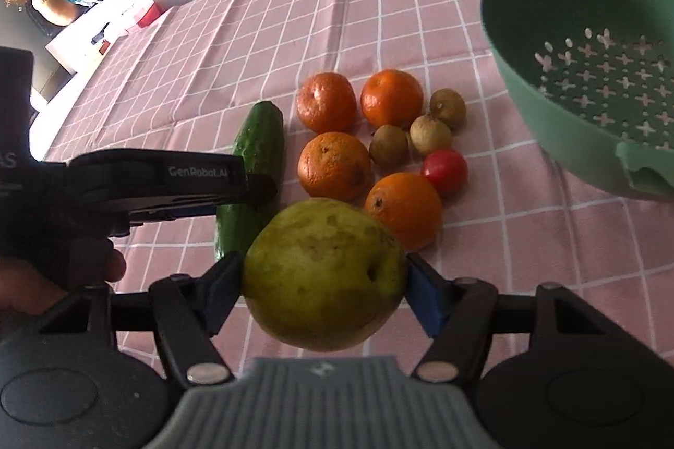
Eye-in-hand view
**Question:** With a barrier placed midway between the small brown fruit at <447, 107> and the cucumber, which side of it in the image, right or left, would the arm reach to grab the cucumber?
**Answer:** Left

**Question:** Picture this frame reflected across its horizontal center line. On which side of the tangerine at <392, 95>, left or right, does the cucumber land?
**Answer:** Left

**Question:** Imagine arms parked at each side of the frame. Which arm, right or left, would need to stretch more to reach the small brown fruit at <447, 107>?
**Answer:** Left

